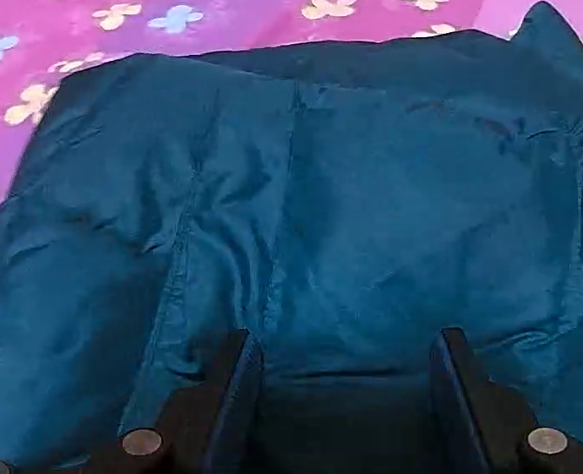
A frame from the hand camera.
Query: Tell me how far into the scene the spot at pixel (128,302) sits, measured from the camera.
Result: 132 mm
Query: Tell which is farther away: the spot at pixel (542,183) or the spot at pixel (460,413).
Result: the spot at pixel (542,183)
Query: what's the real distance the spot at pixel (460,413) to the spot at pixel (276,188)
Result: 74 mm
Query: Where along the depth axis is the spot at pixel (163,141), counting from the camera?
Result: 161 mm
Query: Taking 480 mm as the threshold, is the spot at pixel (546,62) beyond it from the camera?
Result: no
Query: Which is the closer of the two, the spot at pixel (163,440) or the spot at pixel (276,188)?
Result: the spot at pixel (163,440)
